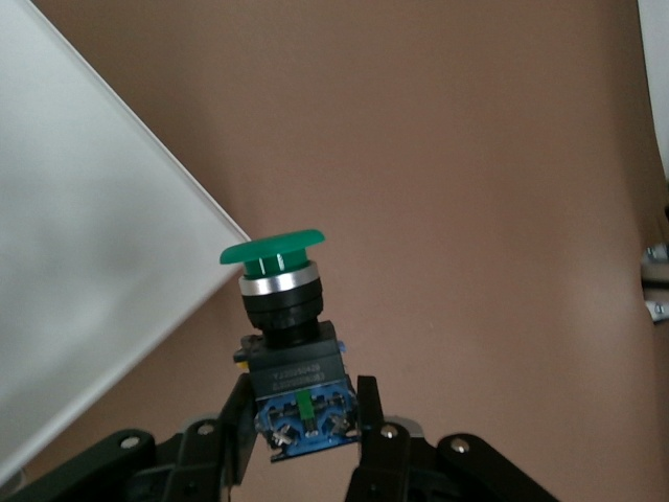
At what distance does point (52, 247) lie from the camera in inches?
9.35

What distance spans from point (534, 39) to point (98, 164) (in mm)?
394

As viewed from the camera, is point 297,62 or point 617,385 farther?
point 617,385

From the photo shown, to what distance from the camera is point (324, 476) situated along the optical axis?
0.341 m

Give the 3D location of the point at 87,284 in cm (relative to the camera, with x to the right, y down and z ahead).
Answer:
(-15.0, 1.9, 24.1)

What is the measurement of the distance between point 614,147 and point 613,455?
0.309m

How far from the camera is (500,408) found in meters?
0.376

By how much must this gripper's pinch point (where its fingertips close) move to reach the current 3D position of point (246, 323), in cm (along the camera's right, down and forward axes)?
(-6.3, -0.2, 16.5)

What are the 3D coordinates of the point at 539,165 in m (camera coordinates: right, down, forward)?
(0.195, -0.083, 0.386)

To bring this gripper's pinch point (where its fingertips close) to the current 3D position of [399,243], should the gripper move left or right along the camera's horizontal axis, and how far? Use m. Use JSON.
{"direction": "right", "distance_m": 0.066}

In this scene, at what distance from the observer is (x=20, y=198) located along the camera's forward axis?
23.5 cm

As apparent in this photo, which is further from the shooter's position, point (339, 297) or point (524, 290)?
point (524, 290)

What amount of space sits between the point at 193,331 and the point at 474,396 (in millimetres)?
255

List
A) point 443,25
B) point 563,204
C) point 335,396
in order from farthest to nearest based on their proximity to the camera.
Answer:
point 563,204
point 443,25
point 335,396

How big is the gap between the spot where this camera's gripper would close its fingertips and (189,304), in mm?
125

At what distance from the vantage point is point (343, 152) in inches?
13.56

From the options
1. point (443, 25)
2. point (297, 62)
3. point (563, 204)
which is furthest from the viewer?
point (563, 204)

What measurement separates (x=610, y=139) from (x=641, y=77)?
76 mm

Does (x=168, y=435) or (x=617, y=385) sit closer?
(x=168, y=435)

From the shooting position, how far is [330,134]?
34.2 centimetres

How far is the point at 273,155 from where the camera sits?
0.332 meters

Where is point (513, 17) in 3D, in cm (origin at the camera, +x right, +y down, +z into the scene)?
(16.8, -22.4, 38.1)

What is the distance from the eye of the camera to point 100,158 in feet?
0.806

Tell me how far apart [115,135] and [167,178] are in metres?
0.040

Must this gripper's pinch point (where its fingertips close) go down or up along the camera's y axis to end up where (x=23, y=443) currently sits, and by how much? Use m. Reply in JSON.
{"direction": "down", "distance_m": 0.051}

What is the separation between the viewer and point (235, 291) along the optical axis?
0.327 m

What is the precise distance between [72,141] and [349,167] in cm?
20.0
